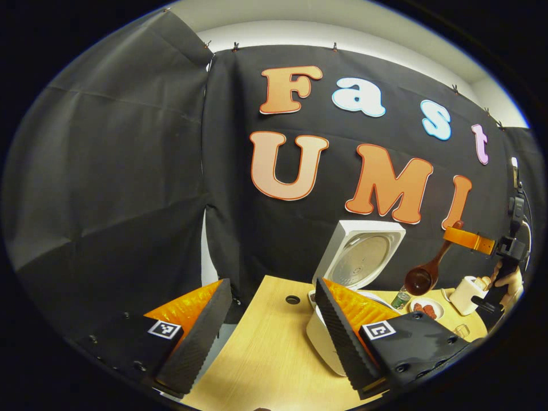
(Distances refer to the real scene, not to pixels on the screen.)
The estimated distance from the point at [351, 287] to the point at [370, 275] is 70 mm.
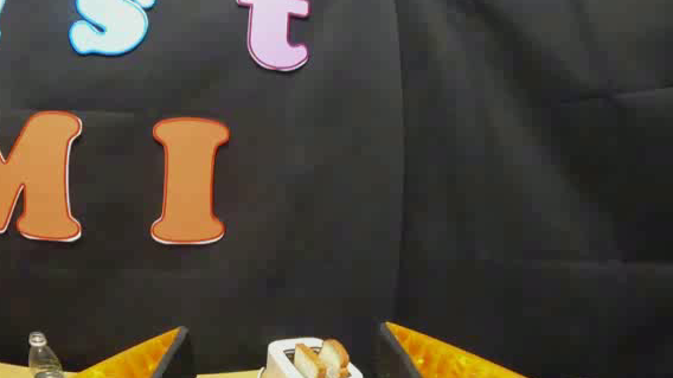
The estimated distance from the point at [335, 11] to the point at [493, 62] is 431 mm.
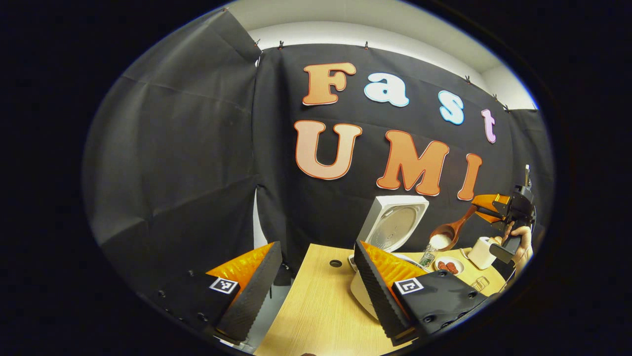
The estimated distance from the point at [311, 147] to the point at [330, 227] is 502 mm.
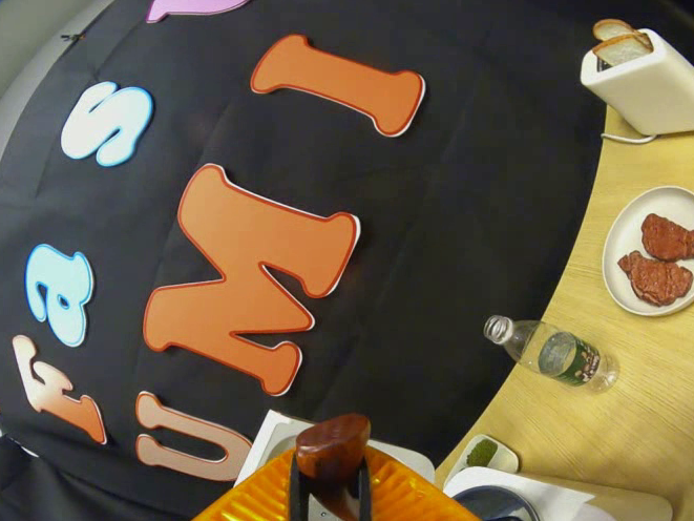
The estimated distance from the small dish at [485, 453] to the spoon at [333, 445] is 528 mm.
